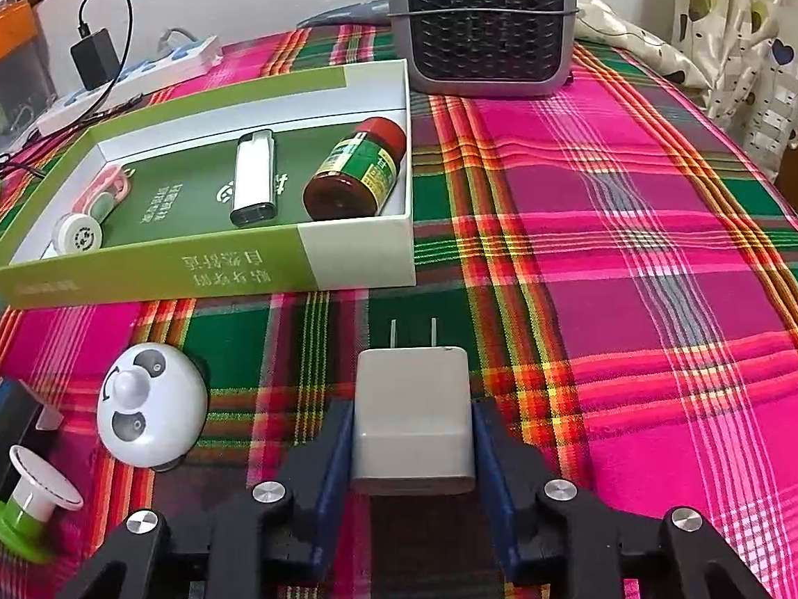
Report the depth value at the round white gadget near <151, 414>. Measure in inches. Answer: It's about 4.5 inches away.
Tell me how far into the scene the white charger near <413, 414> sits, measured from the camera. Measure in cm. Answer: Looks like 11.0 centimetres.
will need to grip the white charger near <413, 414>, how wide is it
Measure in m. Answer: About 0.031 metres across.
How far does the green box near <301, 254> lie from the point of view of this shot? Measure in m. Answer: It's roughly 0.146 metres from the lens.
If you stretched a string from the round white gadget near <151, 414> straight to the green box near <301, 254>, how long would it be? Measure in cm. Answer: Somewhere around 7.5 centimetres.
